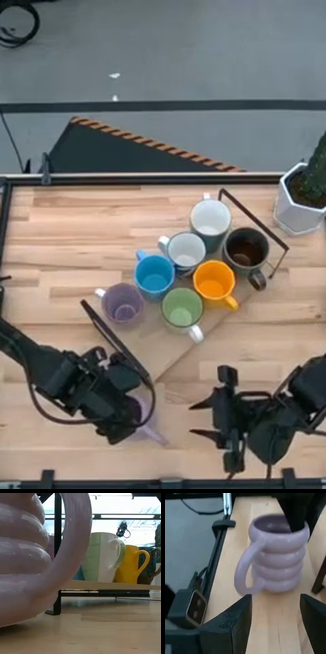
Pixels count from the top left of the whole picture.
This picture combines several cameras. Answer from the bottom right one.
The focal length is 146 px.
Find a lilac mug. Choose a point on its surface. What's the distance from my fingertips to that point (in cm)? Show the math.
Where the fingertips would meet: pixel (278, 599), depth ≈ 10.9 cm
Lilac mug: pixel (276, 554), depth ≈ 18.6 cm
Forward = object depth - fingertip depth = 18.6 - 10.9 = 7.7 cm
Right of the fingertips ≈ 0.5 cm
Down from the fingertips ≈ -4.4 cm
Total distance = √(forward² + right² + down²) = √(7.7² + 0.5² + (-4.4)²) = 8.9 cm
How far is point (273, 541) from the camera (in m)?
0.17
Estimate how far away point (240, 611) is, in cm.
7.4
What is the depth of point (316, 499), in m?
0.19
